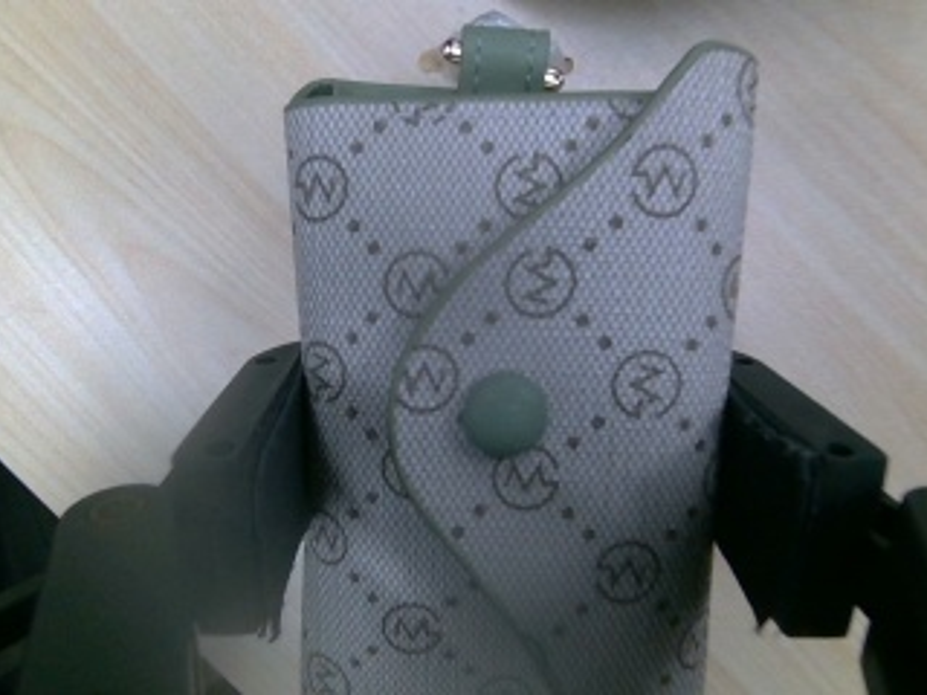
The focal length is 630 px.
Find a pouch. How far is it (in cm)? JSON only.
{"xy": [522, 392], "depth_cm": 7.0}
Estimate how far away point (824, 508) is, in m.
0.065
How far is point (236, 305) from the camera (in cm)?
16.0
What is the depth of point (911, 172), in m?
0.138
